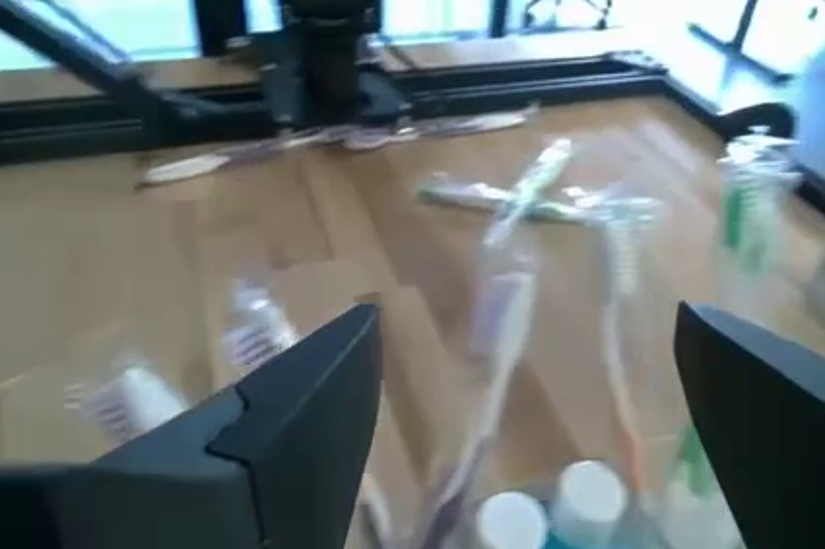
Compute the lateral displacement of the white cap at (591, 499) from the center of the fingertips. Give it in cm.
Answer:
2.6 cm to the right
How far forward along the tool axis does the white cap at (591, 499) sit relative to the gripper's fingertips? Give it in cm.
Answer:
roughly 6.7 cm
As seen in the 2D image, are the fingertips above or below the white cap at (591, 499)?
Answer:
above
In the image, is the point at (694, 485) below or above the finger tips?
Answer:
below
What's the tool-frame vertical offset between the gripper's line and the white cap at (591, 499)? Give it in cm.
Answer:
10.7 cm down
